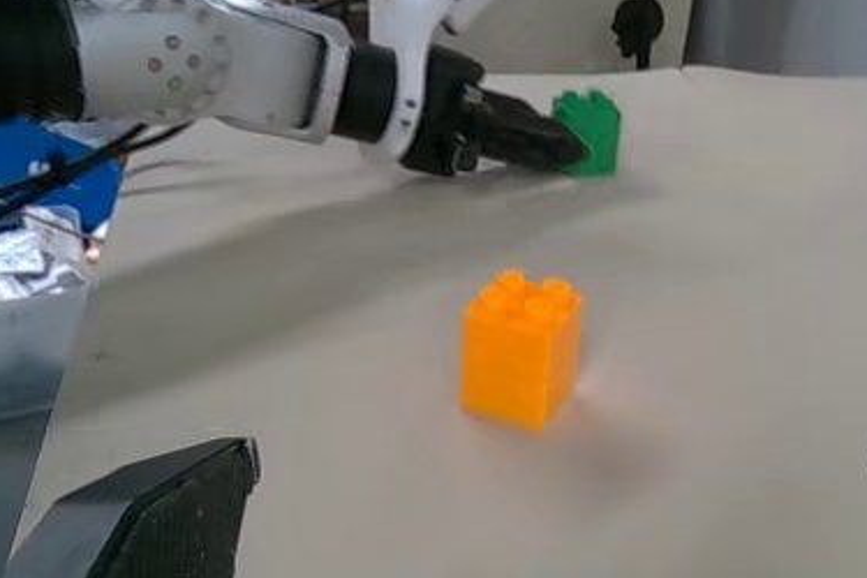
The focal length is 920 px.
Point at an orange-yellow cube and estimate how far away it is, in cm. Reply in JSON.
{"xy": [521, 329], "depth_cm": 29.5}
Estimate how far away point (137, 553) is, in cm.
7.3
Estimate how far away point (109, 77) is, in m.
0.369
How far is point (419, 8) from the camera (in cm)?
44.9
